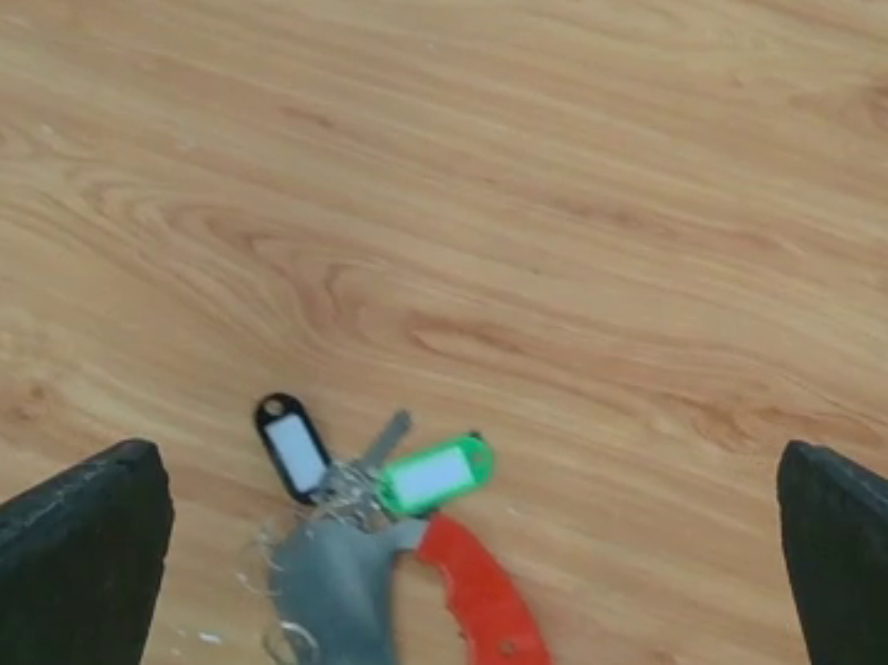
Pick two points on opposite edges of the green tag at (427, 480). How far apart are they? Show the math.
Physical span ≈ 4.8 cm
Edge pixels: (379, 498), (490, 457)
Apparent span = √((490 − 379)² + (498 − 457)²) = 118 px
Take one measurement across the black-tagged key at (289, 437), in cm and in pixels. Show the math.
Physical span ≈ 4.3 cm
Edge pixels: (269, 396), (316, 491)
Apparent span = √((316 − 269)² + (491 − 396)²) = 106 px
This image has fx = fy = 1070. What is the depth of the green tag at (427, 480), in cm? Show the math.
Depth = focal length × physical span ÷ apparent span = 1070 × 4.8 ÷ 118 = 43.5 cm
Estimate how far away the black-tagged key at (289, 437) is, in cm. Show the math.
Depth = focal length × physical span ÷ apparent span = 1070 × 4.3 ÷ 106 = 43.4 cm
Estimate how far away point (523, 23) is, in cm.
52.1
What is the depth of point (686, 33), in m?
0.525
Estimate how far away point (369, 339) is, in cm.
45.6
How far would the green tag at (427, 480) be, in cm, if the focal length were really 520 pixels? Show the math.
Depth = focal length × physical span ÷ apparent span = 520 × 4.8 ÷ 118 = 21.2 cm
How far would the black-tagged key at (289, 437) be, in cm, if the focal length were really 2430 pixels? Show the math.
Depth = focal length × physical span ÷ apparent span = 2430 × 4.3 ÷ 106 = 98.6 cm
